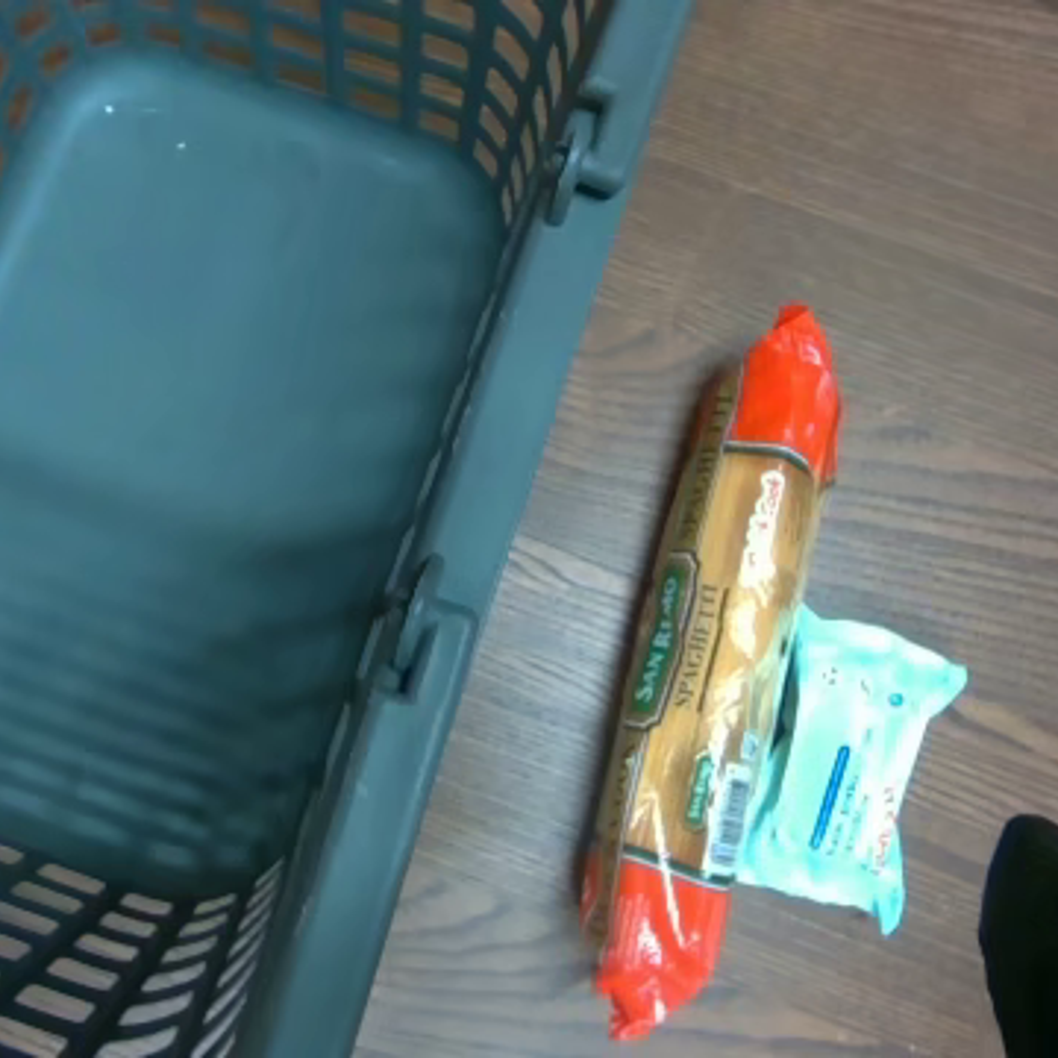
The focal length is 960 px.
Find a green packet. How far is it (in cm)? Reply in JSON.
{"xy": [868, 689], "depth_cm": 42.3}
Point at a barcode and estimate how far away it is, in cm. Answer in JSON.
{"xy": [739, 783], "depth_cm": 39.0}
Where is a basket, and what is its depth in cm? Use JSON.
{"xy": [54, 304], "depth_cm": 44.1}
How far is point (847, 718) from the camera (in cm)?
42.0
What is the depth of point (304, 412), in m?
0.44
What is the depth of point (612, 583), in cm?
45.6
